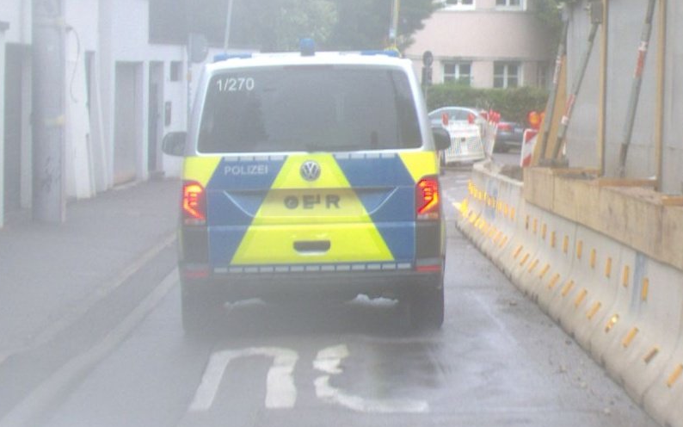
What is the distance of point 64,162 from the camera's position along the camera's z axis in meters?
37.7

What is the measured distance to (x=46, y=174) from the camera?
4093 centimetres

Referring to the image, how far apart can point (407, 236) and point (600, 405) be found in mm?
4994

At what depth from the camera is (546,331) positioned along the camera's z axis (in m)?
19.2

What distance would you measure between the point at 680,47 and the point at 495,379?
197 inches

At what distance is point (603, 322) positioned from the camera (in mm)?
19573

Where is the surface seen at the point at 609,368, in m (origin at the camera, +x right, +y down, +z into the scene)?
(1.50, 0.86, 16.51)

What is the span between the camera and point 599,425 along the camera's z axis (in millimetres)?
13661

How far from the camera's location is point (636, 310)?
58.1 feet

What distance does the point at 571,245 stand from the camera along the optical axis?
2439 centimetres

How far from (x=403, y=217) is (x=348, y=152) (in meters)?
2.32

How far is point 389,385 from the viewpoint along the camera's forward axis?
1570 cm

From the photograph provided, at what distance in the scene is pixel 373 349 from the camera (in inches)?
689

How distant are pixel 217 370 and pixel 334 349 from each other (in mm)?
1102

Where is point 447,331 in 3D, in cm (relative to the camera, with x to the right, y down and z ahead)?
(70, 78, 1945)

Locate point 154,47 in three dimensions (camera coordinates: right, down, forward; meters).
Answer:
(-3.44, -3.02, 54.12)
